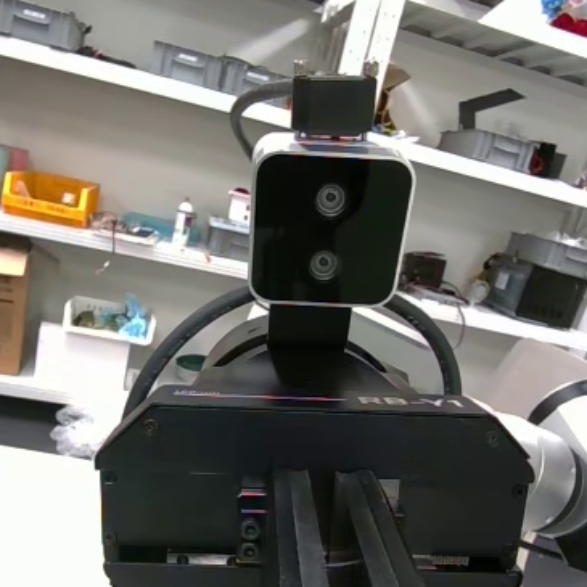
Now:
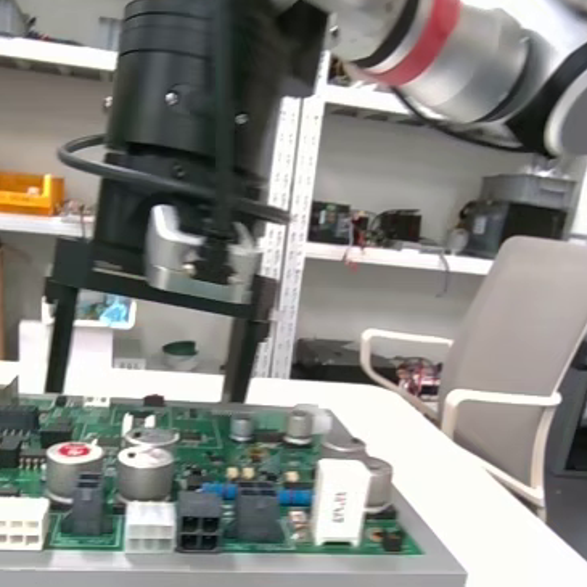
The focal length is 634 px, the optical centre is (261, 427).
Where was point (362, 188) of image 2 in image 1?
hidden
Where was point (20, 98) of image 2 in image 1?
[66, 102]
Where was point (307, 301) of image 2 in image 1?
hidden
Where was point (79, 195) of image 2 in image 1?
[113, 207]
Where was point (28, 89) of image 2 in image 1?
[75, 94]
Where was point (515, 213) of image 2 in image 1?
[538, 275]
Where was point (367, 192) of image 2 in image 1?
hidden
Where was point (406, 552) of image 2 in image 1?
out of view
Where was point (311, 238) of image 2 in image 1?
hidden
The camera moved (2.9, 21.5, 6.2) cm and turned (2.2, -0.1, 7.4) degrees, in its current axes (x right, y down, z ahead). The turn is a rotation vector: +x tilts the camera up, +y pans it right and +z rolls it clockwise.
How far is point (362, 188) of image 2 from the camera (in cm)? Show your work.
Match in image 1: hidden, so can't triangulate
Estimated depth ~ 291.0 cm
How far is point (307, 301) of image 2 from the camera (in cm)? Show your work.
Match in image 1: hidden, so can't triangulate
Estimated depth ~ 289.4 cm
